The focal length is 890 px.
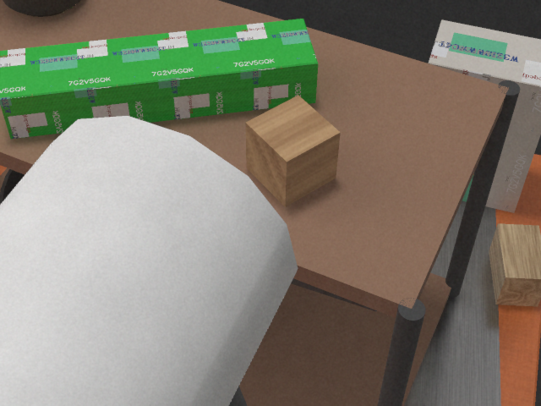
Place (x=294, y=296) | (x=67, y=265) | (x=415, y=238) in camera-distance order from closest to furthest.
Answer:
(x=67, y=265) < (x=415, y=238) < (x=294, y=296)

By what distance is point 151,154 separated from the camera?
0.806ft

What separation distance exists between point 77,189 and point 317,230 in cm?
31.1

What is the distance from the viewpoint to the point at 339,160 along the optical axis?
0.575 meters

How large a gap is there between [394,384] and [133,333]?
0.362m

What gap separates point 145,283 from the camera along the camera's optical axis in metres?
0.224

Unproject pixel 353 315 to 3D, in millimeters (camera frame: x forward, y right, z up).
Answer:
(774, 72, -97)

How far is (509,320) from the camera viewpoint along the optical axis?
789mm

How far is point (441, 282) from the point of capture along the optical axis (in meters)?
0.797

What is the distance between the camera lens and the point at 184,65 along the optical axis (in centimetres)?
57.9

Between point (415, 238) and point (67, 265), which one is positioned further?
point (415, 238)

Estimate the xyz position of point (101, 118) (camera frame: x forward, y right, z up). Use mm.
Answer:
(261, -50, 25)

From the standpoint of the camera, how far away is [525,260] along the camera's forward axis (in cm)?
78.0

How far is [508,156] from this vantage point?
816 millimetres

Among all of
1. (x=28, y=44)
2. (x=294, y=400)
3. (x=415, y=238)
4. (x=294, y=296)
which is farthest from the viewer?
(x=294, y=296)

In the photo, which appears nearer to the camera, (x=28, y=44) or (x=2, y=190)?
(x=28, y=44)

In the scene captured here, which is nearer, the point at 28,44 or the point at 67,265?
the point at 67,265

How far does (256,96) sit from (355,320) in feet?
0.855

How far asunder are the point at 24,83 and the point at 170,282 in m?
0.376

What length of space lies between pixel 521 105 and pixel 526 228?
11.4cm

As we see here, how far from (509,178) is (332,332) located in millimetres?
230

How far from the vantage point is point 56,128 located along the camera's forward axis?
0.584m

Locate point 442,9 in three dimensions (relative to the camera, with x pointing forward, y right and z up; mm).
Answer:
(2083, 403, 452)
